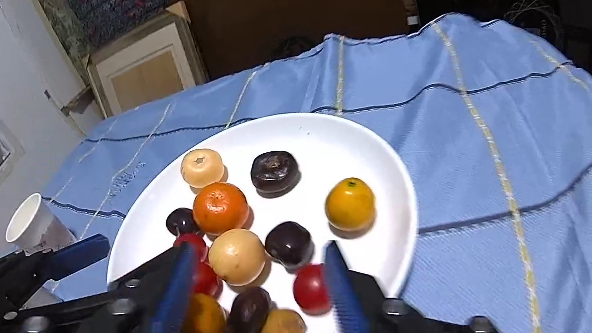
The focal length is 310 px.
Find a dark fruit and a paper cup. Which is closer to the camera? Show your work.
Dark fruit: pixel (290, 243), depth ≈ 19.9 cm
Paper cup: pixel (35, 230), depth ≈ 27.3 cm
Comparison: 19.9 < 27.3
Closer: dark fruit
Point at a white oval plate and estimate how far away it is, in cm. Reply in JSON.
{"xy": [331, 149], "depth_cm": 27.3}
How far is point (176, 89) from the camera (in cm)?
125.7
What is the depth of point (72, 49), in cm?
129.3
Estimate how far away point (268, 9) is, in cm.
104.1
